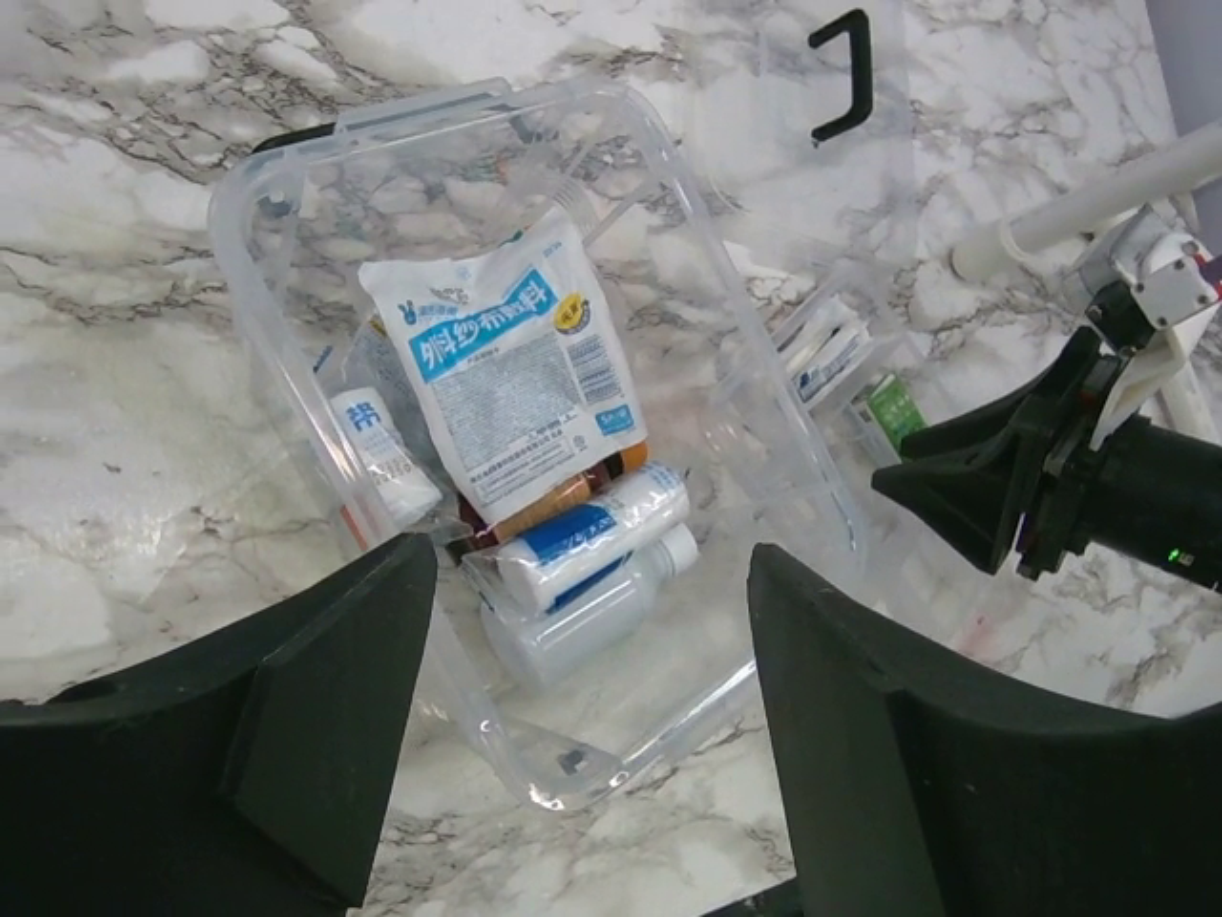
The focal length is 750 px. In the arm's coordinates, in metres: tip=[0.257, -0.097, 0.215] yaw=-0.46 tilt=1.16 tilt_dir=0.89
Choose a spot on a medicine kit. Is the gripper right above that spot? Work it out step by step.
Medicine kit: pixel (520, 362)
Spot straight below the gripper: (395, 607)
Offset right in the picture: about 0.031 m
Offset up in the picture: about 0.096 m
Picture right, in the arm's axes = (cos(yaw), sin(yaw)) = (cos(-0.46), sin(-0.46)) = (0.896, -0.444)
Picture up, in the arm's axes = (-sin(yaw), cos(yaw)) = (0.444, 0.896)
Move = offset right * picture right + offset up * picture up = 0.031 * (0.896, -0.444) + 0.096 * (0.444, 0.896) = (0.070, 0.072) m
New position = tip + move = (0.257, -0.097) + (0.070, 0.072) = (0.327, -0.025) m
Distance to move = sqrt(0.070^2 + 0.072^2) = 0.100 m
Lined up (within 0.02 m)? 0.100 >= 0.02, so no
